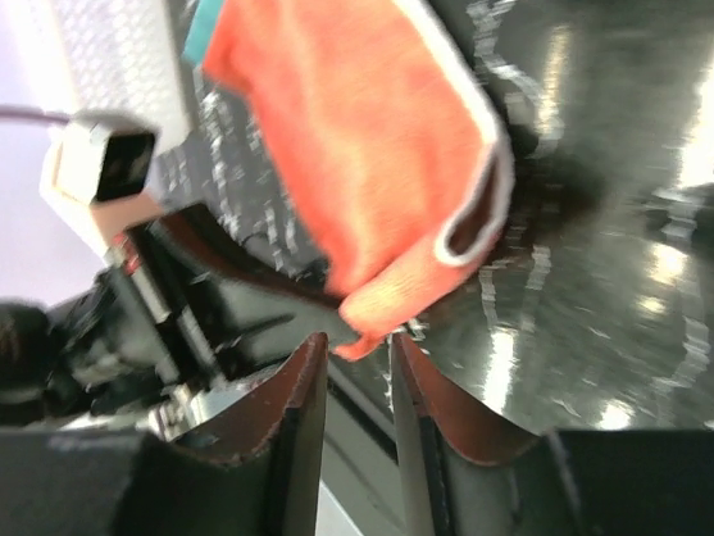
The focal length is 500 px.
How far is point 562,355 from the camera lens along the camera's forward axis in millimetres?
194

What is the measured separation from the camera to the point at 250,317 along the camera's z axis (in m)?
0.27

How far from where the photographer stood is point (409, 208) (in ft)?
0.73

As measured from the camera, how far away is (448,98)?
194 millimetres

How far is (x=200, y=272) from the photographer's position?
265 millimetres

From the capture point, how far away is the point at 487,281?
0.22 metres

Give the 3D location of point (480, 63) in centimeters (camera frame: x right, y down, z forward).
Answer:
(4.6, -7.6, 18.8)

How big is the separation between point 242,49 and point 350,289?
0.15 meters

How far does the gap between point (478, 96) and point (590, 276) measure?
3.01 inches

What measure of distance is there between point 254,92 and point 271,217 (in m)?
0.11

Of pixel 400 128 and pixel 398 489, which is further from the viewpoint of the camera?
pixel 398 489

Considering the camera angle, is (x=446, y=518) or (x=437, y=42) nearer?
(x=446, y=518)

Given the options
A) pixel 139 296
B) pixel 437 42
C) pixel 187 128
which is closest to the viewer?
pixel 437 42

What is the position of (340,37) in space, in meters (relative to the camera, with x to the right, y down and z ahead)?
(-0.007, -0.103, 0.226)

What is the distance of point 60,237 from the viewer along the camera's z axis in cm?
69.6

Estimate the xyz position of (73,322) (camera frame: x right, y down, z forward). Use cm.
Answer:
(-16.6, 3.2, 29.4)

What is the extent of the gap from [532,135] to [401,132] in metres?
0.06

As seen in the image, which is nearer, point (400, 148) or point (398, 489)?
point (400, 148)

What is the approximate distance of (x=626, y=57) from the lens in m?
0.14

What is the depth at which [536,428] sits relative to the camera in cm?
21.7

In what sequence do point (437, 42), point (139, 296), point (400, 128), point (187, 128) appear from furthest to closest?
point (187, 128)
point (139, 296)
point (400, 128)
point (437, 42)

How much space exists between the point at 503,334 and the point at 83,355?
0.779 feet
